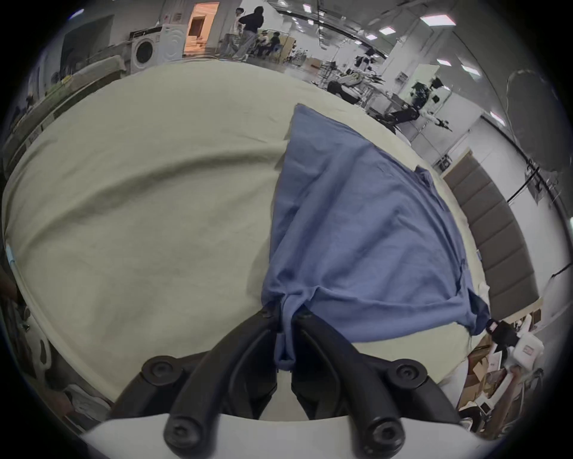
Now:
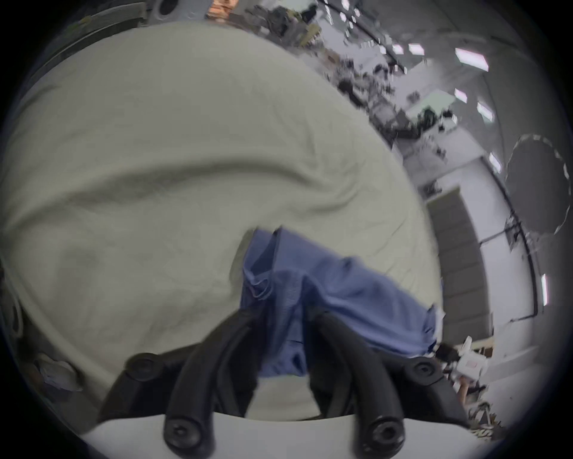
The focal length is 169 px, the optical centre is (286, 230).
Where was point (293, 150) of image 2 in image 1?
[275, 143]
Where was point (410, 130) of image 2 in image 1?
[408, 110]
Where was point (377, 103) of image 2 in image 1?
[370, 95]
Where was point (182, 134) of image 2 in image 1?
[159, 152]
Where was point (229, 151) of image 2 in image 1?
[203, 156]
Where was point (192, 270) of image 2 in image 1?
[167, 270]
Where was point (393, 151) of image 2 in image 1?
[398, 136]
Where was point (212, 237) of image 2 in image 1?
[187, 235]
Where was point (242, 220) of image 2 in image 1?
[219, 214]
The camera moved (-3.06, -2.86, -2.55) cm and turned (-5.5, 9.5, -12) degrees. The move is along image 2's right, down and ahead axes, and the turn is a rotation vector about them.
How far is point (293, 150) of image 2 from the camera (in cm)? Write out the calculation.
Same point in image 1: (275, 143)
Lens distortion: too large to triangulate
Depth by eye ≈ 21.6 cm
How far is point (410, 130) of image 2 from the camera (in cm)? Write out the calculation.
Same point in image 1: (408, 110)
Lens distortion: too large to triangulate
Depth by eye ≈ 183.4 cm
